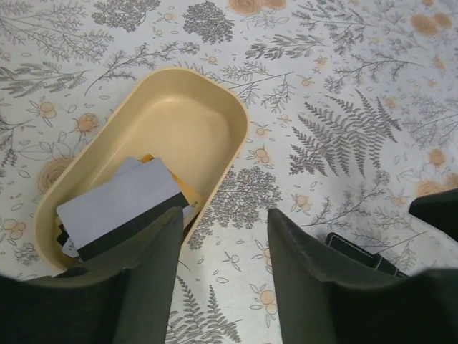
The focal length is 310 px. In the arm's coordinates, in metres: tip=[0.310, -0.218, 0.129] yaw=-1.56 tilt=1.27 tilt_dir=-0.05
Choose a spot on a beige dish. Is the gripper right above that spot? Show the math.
Beige dish: at (179, 120)
Going straight down, the gripper lands at: (196, 250)
Error right in the picture ≈ -0.024 m
Error up in the picture ≈ 0.119 m
Picture right, in the arm's axes = (cos(yaw), sin(yaw)) = (cos(-1.56), sin(-1.56)) = (0.011, -1.000)
Picture up, in the arm's axes = (-sin(yaw), cos(yaw)) = (1.000, 0.011)
Move = error right × picture right + error up × picture up = -0.024 × (0.011, -1.000) + 0.119 × (1.000, 0.011) = (0.119, 0.025) m
Target = tip + move = (0.310, -0.218) + (0.119, 0.025) = (0.429, -0.193) m
Distance to move = √(0.119² + 0.025²) = 0.122 m
Lined up (within 0.02 m)? 0.122 ≥ 0.02, so no
